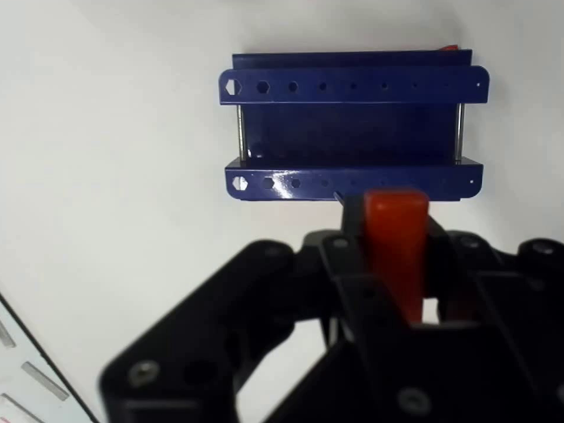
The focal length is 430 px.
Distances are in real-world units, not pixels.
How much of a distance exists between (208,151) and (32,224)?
219 millimetres

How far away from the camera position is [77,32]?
443 mm

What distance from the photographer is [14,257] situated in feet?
1.650

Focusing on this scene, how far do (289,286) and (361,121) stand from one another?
0.266 m

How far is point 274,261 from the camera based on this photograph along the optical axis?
122mm

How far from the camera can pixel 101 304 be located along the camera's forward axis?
49.5cm

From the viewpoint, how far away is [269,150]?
377 mm

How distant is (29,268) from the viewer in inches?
19.75

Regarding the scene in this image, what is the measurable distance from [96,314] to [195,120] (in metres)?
0.246

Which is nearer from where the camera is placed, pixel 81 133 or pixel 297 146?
pixel 297 146

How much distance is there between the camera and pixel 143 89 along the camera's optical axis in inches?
17.46

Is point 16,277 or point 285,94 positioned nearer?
point 285,94

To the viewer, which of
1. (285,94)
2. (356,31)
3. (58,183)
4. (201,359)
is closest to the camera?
(201,359)

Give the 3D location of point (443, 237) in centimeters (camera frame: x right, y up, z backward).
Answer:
(5.2, -0.8, -13.4)

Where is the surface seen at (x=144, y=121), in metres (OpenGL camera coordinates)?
(-0.139, 0.092, -0.449)

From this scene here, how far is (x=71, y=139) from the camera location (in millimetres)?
467

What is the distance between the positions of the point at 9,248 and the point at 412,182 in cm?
44.5

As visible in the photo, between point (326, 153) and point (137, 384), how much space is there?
308 millimetres

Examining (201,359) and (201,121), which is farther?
(201,121)

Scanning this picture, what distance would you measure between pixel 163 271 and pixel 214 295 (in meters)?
0.388

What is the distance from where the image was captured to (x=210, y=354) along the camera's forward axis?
0.290 ft

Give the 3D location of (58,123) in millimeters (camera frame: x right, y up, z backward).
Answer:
(-232, 92, -466)

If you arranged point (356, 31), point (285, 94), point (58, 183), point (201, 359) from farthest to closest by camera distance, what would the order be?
point (58, 183) → point (356, 31) → point (285, 94) → point (201, 359)
